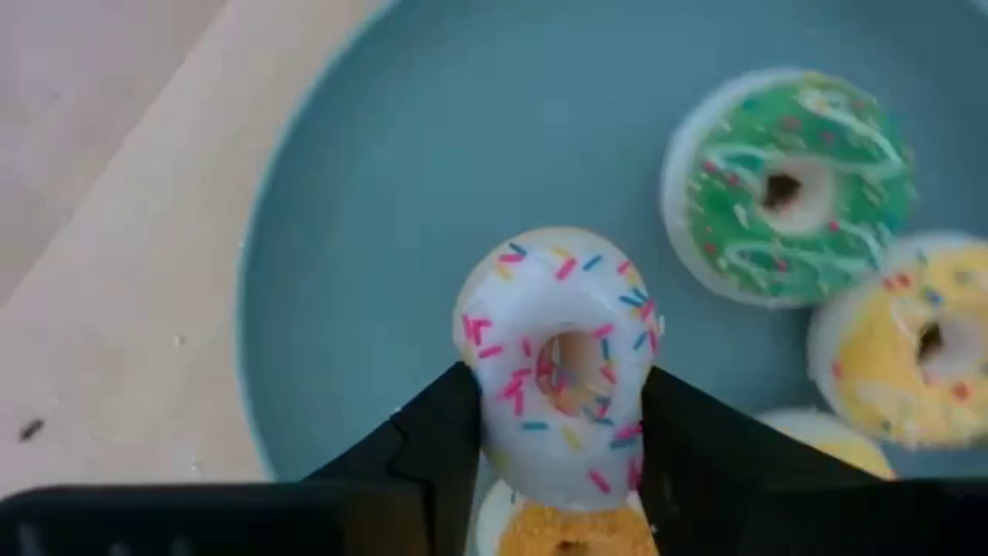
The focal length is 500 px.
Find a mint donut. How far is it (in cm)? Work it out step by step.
Pixel: (788, 195)
Opposite edges: (718, 89), (849, 284)
Size in the image = √((849 - 718)² + (284 - 89)²) = 235 px
Physical size ≈ 5.7 cm
Distance = focal length × physical size / size in the image = 500 × 5.7 / 235 = 12.1 cm
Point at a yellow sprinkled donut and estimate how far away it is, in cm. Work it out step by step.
Pixel: (900, 332)
Opposite edges: (898, 243), (898, 442)
Size in the image = 442 - 243 = 199 px
Physical size ≈ 5.0 cm
Distance = focal length × physical size / size in the image = 500 × 5.0 / 199 = 12.6 cm
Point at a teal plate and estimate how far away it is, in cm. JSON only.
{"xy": [488, 118], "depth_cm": 13.0}
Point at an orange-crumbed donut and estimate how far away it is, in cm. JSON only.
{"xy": [547, 532], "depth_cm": 13.5}
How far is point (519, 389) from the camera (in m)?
0.095
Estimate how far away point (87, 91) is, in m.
0.133
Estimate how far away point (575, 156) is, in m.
0.133
